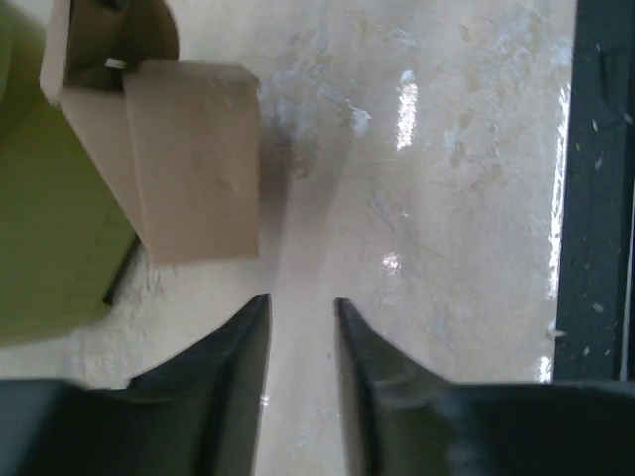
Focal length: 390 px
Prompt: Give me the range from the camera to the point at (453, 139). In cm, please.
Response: I'd say 27.2 cm.

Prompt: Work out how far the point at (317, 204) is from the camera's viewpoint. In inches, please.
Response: 11.9 in from the camera.

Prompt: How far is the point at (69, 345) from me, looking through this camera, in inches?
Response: Somewhere near 14.8 in.

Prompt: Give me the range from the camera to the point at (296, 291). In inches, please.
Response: It's about 11.8 in away.

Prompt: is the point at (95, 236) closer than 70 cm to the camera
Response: yes

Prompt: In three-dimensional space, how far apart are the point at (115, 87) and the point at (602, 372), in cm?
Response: Estimated: 31.0 cm.

